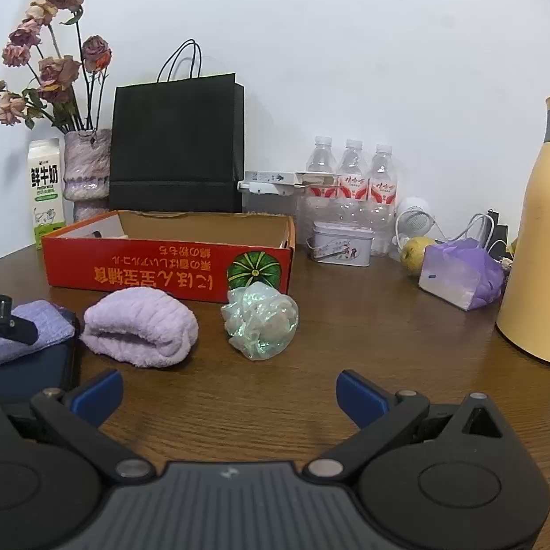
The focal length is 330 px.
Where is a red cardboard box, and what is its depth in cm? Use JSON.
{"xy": [191, 256], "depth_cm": 36.1}
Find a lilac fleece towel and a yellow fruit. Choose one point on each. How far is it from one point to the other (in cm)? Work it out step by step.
Lilac fleece towel: pixel (137, 325), depth ≈ 23.7 cm
Yellow fruit: pixel (412, 252), depth ≈ 47.6 cm
Offset in the image plane ≈ 37.7 cm
Depth offset = 47.6 − 23.7 = 23.9 cm
Distance = √(offset in the image plane² + depth offset²) = √(37.7² + 23.9²) = 44.6 cm
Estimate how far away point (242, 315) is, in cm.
27.1
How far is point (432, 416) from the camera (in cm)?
7.5
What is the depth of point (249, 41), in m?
0.541
